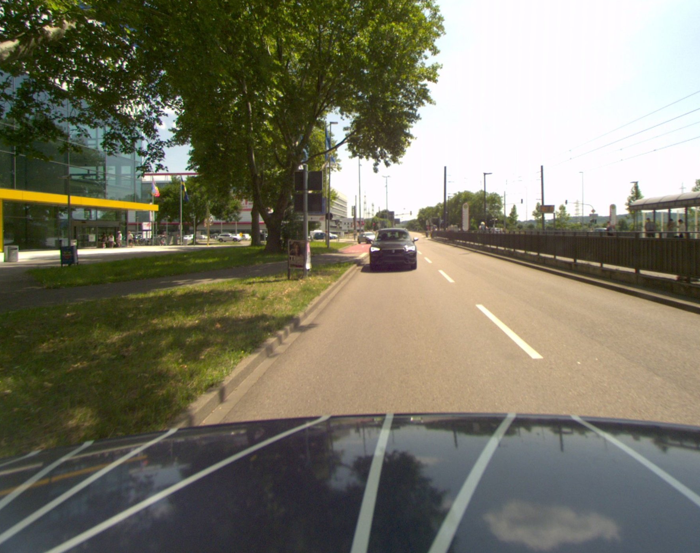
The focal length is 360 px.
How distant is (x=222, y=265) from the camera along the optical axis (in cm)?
1729

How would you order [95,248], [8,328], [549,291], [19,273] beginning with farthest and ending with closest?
[95,248] > [19,273] > [549,291] > [8,328]

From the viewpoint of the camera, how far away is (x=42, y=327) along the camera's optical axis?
6515 mm

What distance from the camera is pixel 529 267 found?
42.0ft

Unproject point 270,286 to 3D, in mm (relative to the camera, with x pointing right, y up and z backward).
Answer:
(-2105, -240, -10423)

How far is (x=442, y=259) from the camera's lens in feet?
61.4

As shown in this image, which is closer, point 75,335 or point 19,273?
point 75,335

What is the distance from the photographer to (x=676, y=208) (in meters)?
20.7

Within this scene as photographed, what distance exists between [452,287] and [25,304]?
11.0 metres

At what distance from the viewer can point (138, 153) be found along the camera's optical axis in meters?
12.7

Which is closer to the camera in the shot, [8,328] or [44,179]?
[8,328]

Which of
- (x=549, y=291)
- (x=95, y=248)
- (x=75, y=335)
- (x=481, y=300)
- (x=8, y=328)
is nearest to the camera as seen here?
(x=75, y=335)

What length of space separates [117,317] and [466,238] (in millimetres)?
24155

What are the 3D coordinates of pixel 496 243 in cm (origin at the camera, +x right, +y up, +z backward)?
(808, 180, -1874)

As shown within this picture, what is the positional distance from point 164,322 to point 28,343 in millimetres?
1630

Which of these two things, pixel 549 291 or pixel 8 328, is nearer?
pixel 8 328

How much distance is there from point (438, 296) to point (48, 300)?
1028cm

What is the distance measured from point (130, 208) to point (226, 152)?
29.1 metres

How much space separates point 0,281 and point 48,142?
22.7 feet

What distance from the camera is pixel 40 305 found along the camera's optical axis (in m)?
9.90

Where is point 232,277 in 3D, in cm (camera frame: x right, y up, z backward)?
(-412, 2, -1372)

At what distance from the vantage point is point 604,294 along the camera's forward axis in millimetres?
7791

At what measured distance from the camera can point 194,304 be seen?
8.24 meters
